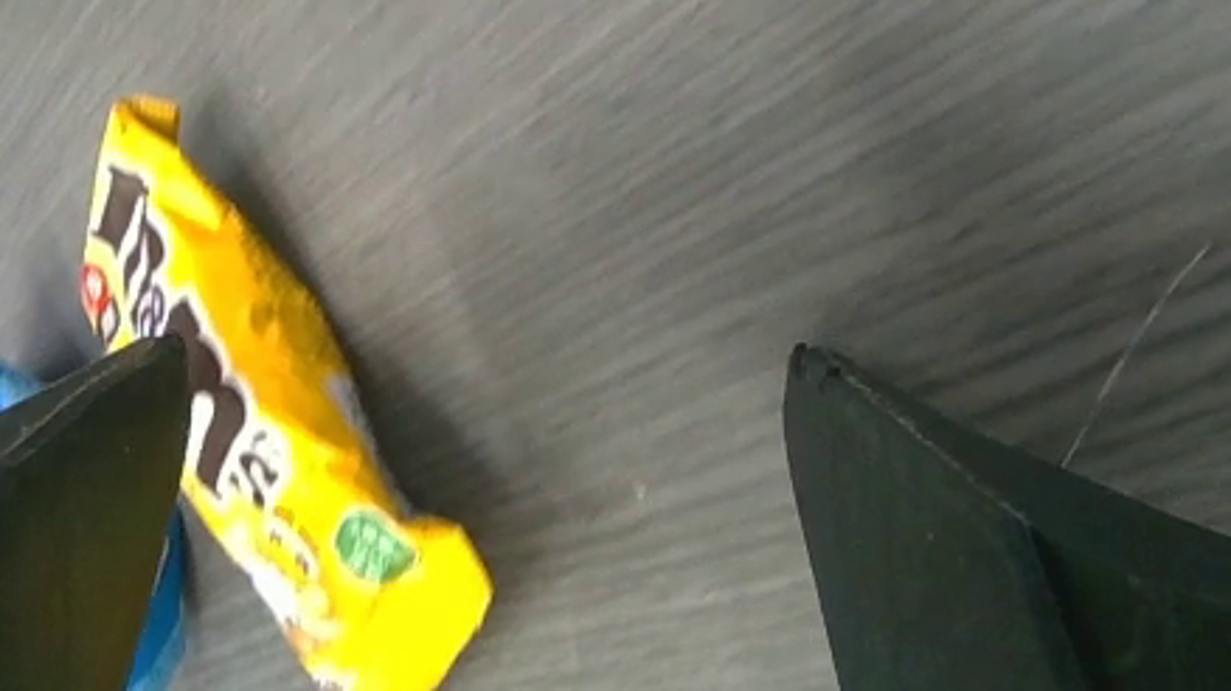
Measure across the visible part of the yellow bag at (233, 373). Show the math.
Real size ≈ 12.3 cm
Opposite edges: (97, 161), (434, 686)
Size in pixels = √((434 - 97)² + (686 - 161)²) = 624 px
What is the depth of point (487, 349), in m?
0.193
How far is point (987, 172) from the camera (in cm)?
13.4
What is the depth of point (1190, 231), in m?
0.121
